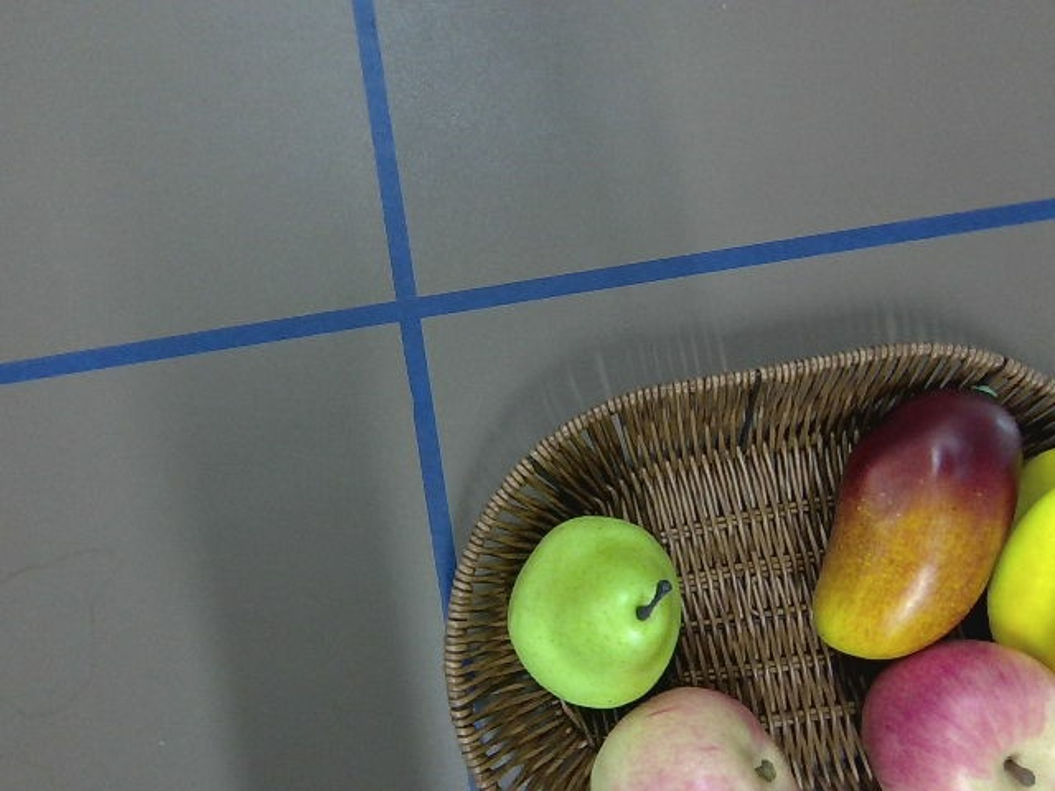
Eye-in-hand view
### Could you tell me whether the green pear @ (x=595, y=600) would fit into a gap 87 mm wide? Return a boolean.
true

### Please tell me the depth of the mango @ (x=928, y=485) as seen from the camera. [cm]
approximately 30.0 cm

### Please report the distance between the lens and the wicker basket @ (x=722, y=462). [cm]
approximately 35.5 cm

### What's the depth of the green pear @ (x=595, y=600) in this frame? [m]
approximately 0.278 m

